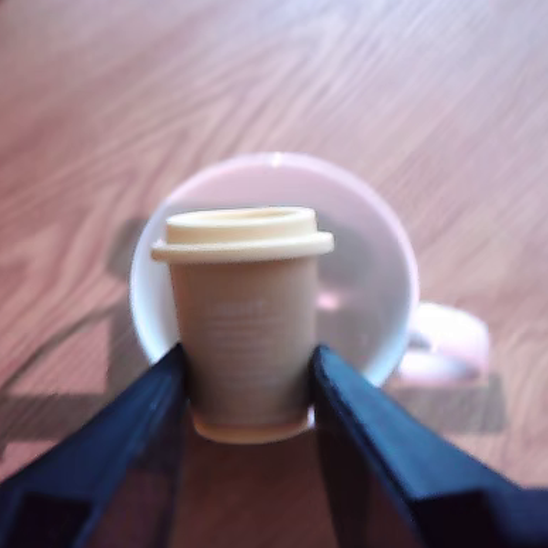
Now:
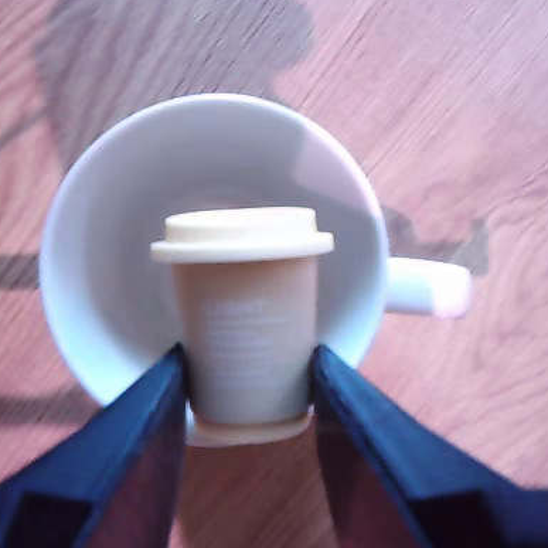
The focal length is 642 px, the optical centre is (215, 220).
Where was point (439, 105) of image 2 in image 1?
[471, 232]
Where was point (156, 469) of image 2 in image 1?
on the gripper
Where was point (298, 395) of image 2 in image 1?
moved
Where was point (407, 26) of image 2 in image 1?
[444, 167]
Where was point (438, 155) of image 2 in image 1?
[469, 272]
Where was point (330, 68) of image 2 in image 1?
[378, 192]
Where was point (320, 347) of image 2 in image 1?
on the gripper
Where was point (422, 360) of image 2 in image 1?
hidden
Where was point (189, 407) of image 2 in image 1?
moved
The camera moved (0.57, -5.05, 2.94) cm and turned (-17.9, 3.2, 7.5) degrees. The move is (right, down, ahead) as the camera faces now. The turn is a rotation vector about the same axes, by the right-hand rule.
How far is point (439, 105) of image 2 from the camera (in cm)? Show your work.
In image 1: (471, 232)
Lens distortion: small
Corrected for the turn = (471, 232) rotated by (17.9, -3.2, -7.5) degrees = (428, -5)
Shift in y = -5 − 105 = -110 px
Pixels from centre = -5 − 220 = -225 px
Depth = (focal length × move down − pixels from centre × move ahead) / shift = (642 × (-5.05) − (-225) × 2.94) / (-110) = (-3242.1 − (-661.5)) / (-110) = -2580.6 / (-110) = 23.5 cm
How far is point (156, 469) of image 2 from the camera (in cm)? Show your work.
In image 1: it moves with the camera, so can't triangulate
Estimated depth ≈ 10.3 cm
